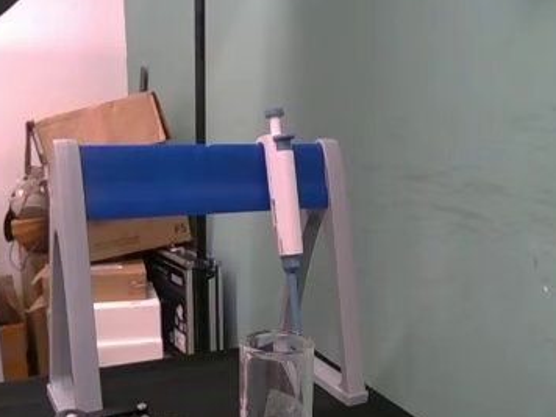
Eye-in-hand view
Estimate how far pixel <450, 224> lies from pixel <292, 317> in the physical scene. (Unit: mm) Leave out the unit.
411

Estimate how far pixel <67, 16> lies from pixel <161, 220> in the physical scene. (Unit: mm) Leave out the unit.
1133

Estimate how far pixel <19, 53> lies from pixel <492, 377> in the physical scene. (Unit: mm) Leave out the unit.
2160

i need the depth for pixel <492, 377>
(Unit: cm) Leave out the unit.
90.1

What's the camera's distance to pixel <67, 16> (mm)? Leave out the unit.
2435

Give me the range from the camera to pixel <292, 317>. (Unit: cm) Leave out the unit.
64.0

